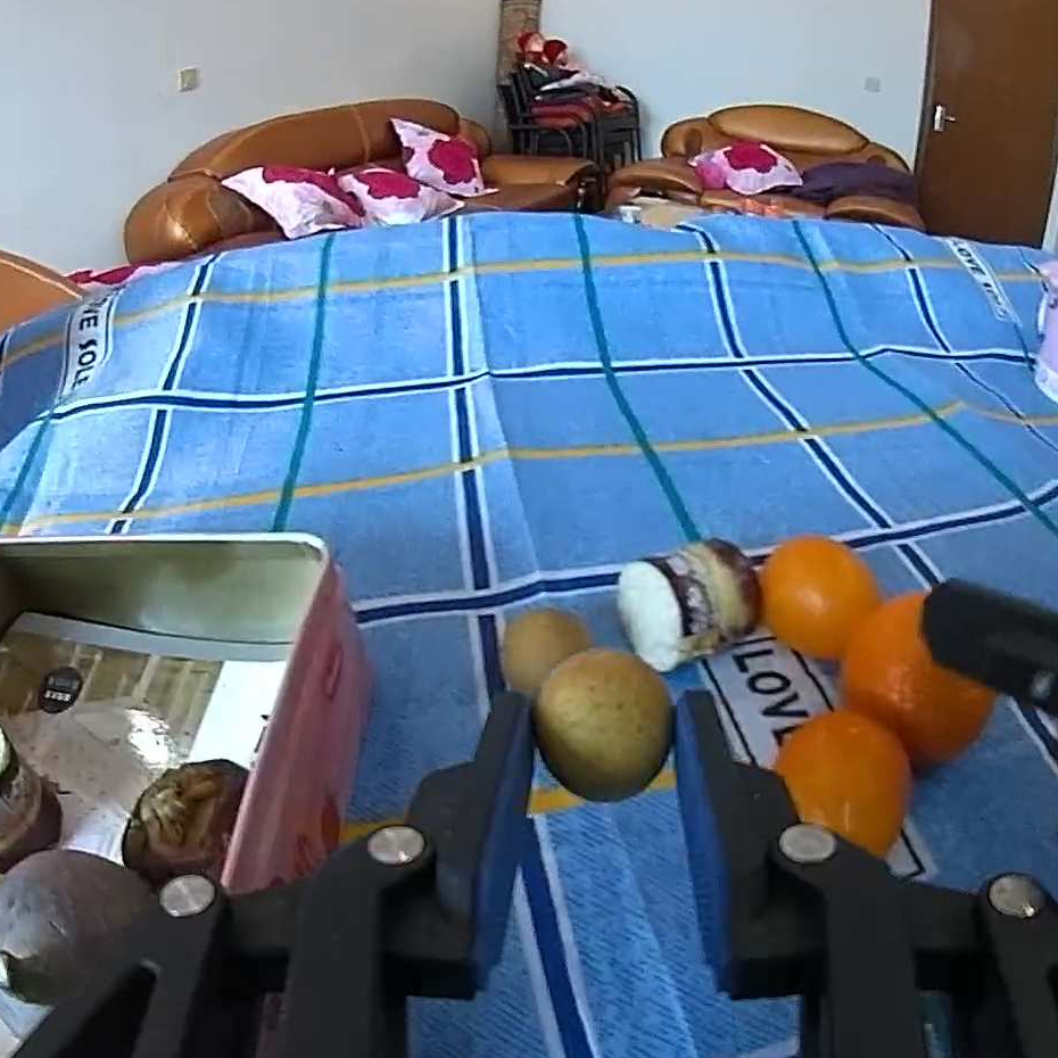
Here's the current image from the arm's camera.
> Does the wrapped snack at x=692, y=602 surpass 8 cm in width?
no
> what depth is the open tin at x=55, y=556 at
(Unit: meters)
~0.175 m
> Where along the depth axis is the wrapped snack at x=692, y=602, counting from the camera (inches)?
~7.4 in
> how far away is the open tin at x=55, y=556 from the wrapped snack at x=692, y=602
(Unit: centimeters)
~20.2 cm
